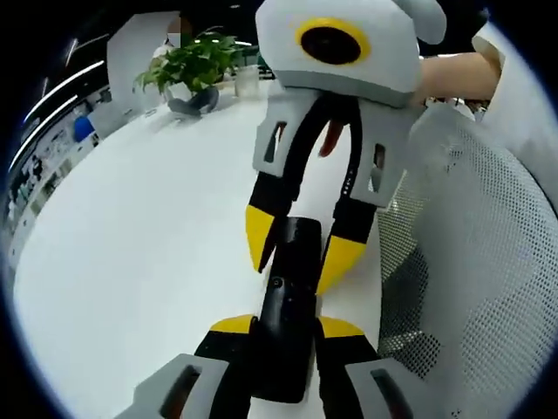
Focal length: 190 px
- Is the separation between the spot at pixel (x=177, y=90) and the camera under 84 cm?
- Yep
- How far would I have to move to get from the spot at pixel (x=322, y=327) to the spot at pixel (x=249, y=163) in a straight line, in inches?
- About 9.6 in
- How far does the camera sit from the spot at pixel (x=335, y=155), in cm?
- About 29.2 cm
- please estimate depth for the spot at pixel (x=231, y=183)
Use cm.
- About 23.6 cm
